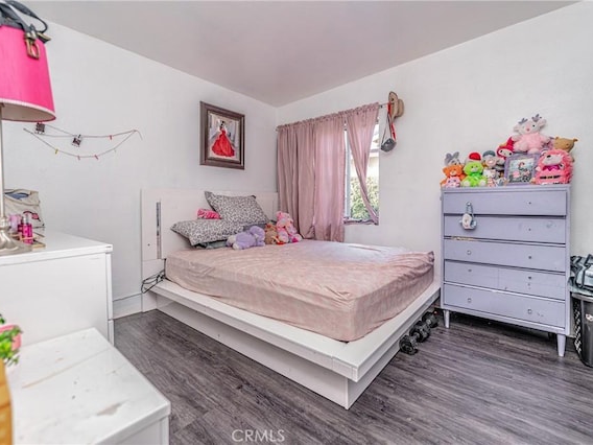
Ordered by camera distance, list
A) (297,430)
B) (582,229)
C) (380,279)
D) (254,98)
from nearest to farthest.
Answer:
1. (297,430)
2. (380,279)
3. (582,229)
4. (254,98)

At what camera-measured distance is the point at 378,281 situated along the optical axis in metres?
1.65

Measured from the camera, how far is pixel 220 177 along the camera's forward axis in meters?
3.39

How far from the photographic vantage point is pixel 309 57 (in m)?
2.71

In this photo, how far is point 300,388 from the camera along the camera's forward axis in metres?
1.55

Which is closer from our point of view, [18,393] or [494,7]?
[18,393]

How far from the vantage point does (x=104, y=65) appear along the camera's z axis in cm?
250

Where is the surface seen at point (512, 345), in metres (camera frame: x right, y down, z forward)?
(1.53, 0.87, 1.97)

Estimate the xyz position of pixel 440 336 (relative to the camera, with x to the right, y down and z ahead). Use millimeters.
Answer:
(1091, 867, 2119)

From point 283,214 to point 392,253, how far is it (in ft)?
4.52

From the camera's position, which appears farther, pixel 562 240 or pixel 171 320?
pixel 171 320

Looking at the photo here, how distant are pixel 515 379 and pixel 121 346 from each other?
2.52 m

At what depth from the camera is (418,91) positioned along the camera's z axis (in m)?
2.78

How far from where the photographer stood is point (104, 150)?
252 centimetres

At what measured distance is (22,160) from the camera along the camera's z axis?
2.14 m

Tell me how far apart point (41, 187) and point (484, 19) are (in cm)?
365

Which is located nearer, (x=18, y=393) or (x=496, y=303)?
(x=18, y=393)

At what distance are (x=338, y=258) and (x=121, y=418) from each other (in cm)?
183

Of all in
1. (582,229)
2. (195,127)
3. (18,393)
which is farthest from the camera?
(195,127)

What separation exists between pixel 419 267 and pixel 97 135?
113 inches

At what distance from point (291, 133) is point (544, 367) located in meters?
3.29

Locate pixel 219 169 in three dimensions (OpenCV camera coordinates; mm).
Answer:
(-894, -618, 3375)

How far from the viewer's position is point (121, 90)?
102 inches
